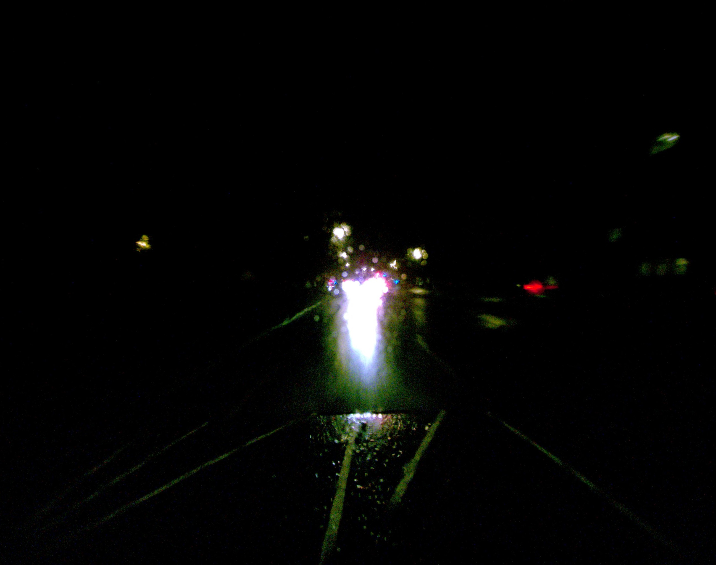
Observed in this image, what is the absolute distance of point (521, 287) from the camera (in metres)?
18.2

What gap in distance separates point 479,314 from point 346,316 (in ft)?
20.7

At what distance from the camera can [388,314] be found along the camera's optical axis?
13.0 meters

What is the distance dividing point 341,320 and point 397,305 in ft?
24.1

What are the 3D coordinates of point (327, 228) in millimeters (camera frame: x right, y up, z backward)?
(-2440, 4344, -19354)

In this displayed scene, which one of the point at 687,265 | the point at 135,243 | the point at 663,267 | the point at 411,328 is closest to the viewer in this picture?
the point at 411,328

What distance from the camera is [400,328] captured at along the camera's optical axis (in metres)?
8.95

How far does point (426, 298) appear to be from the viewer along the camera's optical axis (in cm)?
2135

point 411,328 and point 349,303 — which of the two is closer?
point 411,328

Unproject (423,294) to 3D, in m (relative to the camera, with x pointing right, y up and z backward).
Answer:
(6.39, -0.92, -25.16)

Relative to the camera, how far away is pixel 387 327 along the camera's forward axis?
928 centimetres

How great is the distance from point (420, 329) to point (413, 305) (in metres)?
8.35

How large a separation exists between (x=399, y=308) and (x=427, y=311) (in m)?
2.57

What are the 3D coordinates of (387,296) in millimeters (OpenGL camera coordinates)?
(2997, -1252, -26745)

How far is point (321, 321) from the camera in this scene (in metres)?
11.2

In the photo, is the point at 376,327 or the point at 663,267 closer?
the point at 376,327

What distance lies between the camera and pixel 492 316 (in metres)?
10.9

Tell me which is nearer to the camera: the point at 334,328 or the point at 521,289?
the point at 334,328

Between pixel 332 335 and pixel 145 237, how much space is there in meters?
16.0

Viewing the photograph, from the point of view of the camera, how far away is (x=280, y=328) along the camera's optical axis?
9.46 metres

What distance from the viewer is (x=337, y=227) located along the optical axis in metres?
19.6

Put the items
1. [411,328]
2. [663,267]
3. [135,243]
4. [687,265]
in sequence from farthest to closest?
[663,267]
[687,265]
[135,243]
[411,328]

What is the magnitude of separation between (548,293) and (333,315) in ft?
45.0
